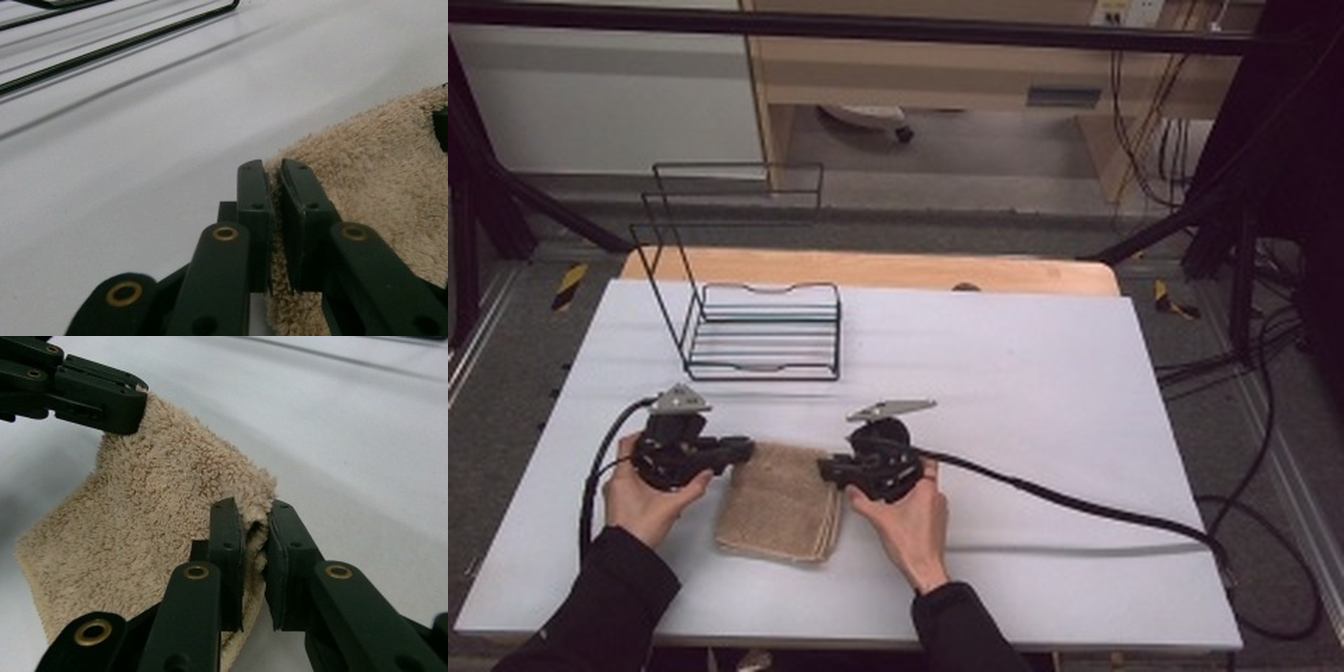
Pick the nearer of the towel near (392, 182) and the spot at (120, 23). towel near (392, 182)
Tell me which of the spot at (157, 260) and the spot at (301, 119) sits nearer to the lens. spot at (157, 260)
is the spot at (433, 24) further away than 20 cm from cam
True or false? true
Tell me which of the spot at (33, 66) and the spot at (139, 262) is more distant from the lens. spot at (33, 66)
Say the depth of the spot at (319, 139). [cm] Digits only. 11.0
